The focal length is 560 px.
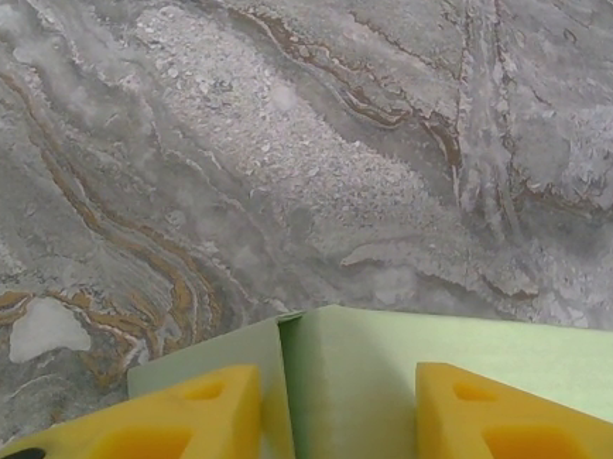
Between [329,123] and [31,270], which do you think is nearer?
[31,270]

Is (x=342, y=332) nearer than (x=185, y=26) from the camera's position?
Yes

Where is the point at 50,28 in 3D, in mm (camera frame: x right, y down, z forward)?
(-90, -70, 191)

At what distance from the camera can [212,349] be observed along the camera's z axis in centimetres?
11.8

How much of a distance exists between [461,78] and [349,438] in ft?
0.836

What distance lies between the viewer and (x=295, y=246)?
0.716 ft

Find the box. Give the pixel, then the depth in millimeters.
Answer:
(362,370), 95 millimeters

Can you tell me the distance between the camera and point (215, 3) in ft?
0.754

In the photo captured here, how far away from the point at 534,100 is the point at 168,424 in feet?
1.054

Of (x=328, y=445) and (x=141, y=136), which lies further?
(x=141, y=136)

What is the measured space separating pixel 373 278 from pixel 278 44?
110 mm

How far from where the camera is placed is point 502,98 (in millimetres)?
315

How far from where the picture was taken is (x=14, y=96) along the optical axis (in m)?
0.179

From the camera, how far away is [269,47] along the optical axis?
23.8cm

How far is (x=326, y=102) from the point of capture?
24.6 cm

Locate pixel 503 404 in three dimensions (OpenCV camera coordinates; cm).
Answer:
(2.6, 2.3, 7.5)

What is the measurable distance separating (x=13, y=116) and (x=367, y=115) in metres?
0.147

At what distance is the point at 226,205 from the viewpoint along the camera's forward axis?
0.208 m
